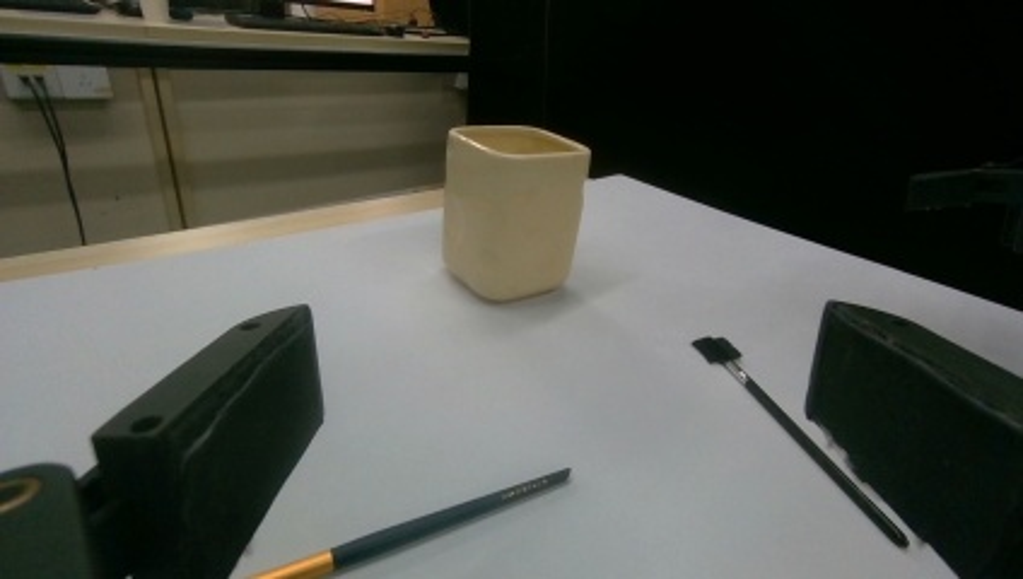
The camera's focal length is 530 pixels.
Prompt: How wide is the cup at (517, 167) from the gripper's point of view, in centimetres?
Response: 10

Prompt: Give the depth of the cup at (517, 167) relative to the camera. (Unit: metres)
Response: 0.33

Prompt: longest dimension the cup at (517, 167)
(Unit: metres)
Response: 0.14

